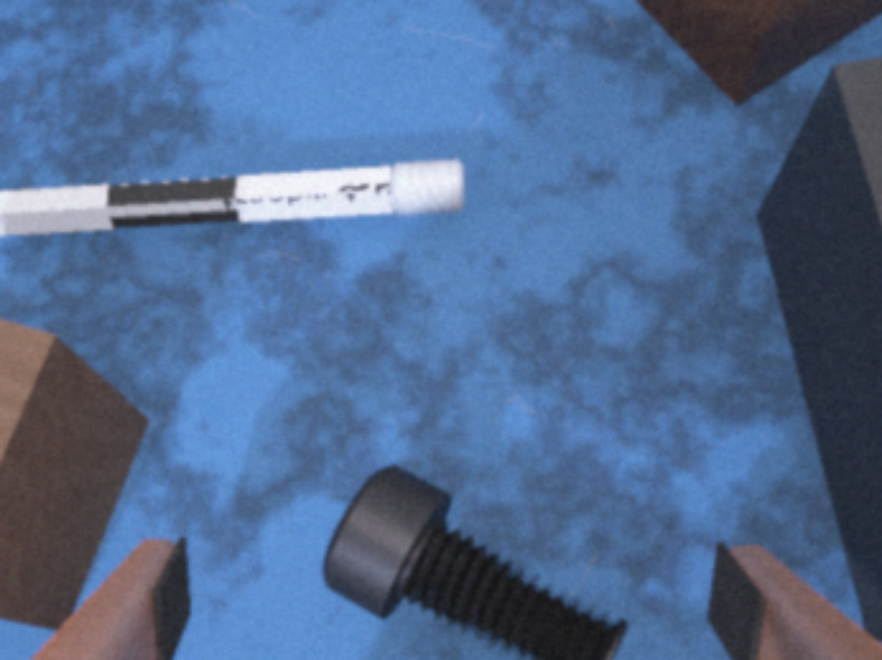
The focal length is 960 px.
How deep is the pencil located at (159, 205) relative to the fingertips, in the gripper's pointing direction?
a) 2 cm
b) 3 cm
c) 5 cm
d) 8 cm
c)
How far forward is point (544, 82), measured from the fingertips along where the gripper points?
a) 11 cm
b) 7 cm
b)
The gripper should point straight at the pencil located at (159, 205). How far must it move in each in-plane direction?
a) 6 cm left, 6 cm down
b) 6 cm right, 6 cm down
c) 6 cm right, 6 cm up
d) 6 cm left, 6 cm up
d)
Find: distance between gripper tips and point (398, 1).
a) 13 cm
b) 8 cm
c) 5 cm
d) 3 cm
a)
Point (796, 487) or the bolt located at (460, 582) — which is the hand nearer to?
a) the bolt located at (460, 582)
b) point (796, 487)
a)
Which way should the end effector shift to line up with point (544, 82), left or right?
a) right
b) left
a)
